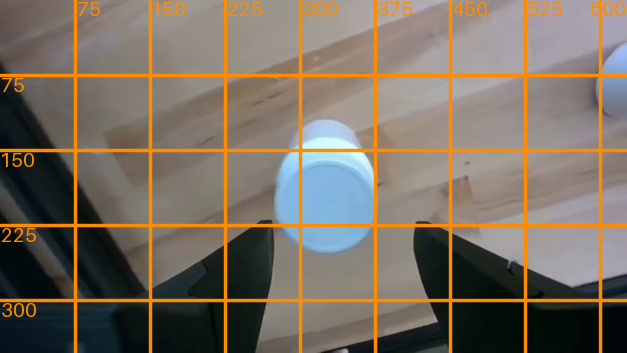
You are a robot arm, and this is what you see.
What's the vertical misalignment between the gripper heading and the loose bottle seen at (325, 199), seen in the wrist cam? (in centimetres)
up: 1.3
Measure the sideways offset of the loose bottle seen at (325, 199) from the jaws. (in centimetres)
left: 0.7
